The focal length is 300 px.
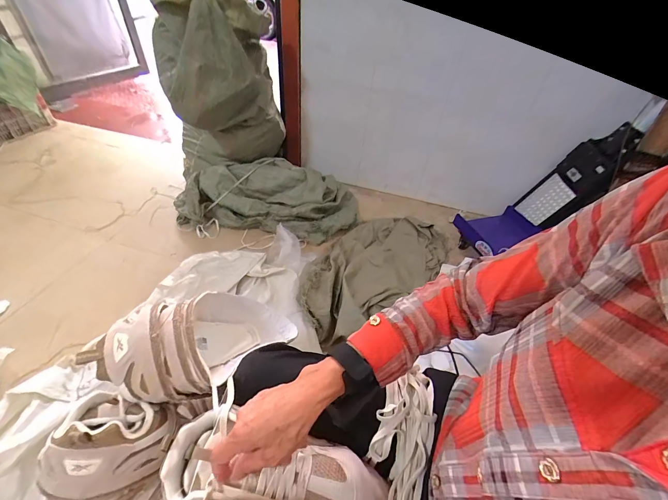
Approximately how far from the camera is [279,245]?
1.150m

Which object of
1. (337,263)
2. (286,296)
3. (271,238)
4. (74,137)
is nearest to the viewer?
(286,296)

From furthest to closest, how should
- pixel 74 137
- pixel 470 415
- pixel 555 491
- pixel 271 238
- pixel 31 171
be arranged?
pixel 74 137
pixel 31 171
pixel 271 238
pixel 470 415
pixel 555 491

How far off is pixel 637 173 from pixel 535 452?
1.264 meters

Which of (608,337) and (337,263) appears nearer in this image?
(608,337)

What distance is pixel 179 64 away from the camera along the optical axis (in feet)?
2.978

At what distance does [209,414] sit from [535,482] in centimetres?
36.5

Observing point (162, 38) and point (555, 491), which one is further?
point (162, 38)

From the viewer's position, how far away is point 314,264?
3.327 ft

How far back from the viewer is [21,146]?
167.8cm

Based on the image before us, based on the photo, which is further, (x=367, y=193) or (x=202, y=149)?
(x=367, y=193)

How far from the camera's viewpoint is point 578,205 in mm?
1172

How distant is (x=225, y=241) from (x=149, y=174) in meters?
0.593

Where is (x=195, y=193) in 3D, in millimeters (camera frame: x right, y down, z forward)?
(-580, -235, 1238)

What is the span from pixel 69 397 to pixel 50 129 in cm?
184.7

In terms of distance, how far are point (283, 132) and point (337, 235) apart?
617 millimetres

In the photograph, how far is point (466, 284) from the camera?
335mm

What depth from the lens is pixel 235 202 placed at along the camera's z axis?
4.280 ft

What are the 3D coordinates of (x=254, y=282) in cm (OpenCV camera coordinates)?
(-25.9, 10.6, 95.7)

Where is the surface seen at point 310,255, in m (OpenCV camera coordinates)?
(-0.090, 0.023, 1.134)

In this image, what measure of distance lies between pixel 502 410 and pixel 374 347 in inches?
5.18

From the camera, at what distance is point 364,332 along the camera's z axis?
0.336 metres

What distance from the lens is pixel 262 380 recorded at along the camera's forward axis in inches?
16.97
